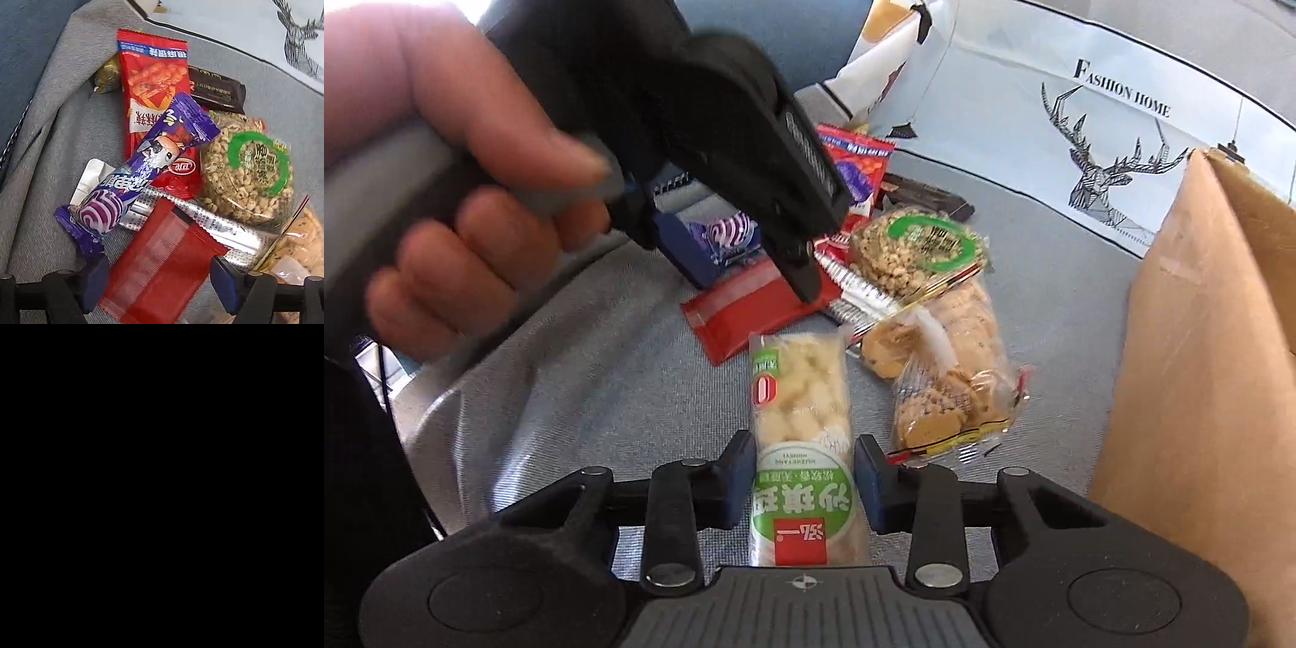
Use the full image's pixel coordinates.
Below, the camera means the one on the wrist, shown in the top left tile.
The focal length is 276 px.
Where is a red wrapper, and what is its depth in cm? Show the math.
Location: (165, 261)
Edges: (126, 248), (192, 296)
Apparent span = √((192 - 126)² + (296 - 248)²) = 82 px
Physical span ≈ 5.2 cm
Distance = focal length × physical span / apparent span = 276 × 5.2 / 82 = 17.5 cm
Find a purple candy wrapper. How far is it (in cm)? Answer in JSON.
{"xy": [131, 172], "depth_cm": 16.3}
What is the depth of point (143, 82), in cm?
20.3
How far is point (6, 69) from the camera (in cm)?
11.4
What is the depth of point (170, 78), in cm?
21.3
